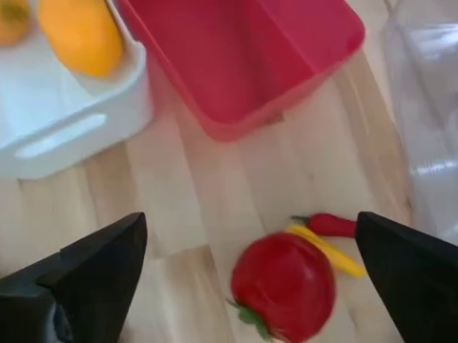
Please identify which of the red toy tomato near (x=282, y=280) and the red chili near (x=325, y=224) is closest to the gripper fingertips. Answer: The red toy tomato is the closer one.
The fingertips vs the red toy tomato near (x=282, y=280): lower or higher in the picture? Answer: In the picture, the fingertips appear higher than the red toy tomato near (x=282, y=280).
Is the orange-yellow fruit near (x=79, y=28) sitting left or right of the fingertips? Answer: Left for the orange-yellow fruit near (x=79, y=28).
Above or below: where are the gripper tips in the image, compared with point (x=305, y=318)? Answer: In the image, the gripper tips are above point (x=305, y=318).
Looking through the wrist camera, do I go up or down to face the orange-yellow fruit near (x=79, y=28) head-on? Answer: Needs to go up.
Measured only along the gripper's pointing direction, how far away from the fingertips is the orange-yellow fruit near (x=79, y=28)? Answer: About 14.3 centimetres along the axis.
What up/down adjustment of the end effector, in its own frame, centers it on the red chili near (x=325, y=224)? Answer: The gripper should go 6.0 centimetres down.
